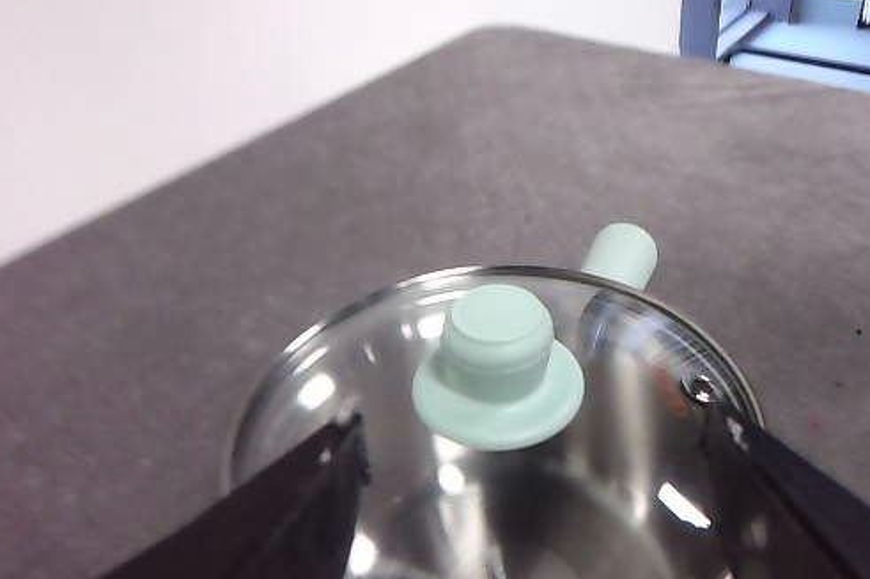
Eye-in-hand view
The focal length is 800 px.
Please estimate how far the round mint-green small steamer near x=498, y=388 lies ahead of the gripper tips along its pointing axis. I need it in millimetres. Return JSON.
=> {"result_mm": 85}
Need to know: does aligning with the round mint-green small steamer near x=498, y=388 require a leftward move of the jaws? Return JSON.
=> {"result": true}
